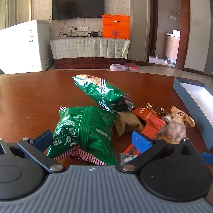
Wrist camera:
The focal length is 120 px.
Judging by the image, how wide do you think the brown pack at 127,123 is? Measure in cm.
I'd put it at 4.9 cm.
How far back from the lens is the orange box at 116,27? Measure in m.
Maybe 1.527 m.
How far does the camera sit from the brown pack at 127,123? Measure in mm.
It's roughly 215 mm from the lens.
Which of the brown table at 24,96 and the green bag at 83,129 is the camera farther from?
Looks like the brown table.
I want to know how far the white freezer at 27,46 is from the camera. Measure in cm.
Roughly 151.2 cm.
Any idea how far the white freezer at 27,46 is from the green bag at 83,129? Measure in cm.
That's roughly 190.0 cm.
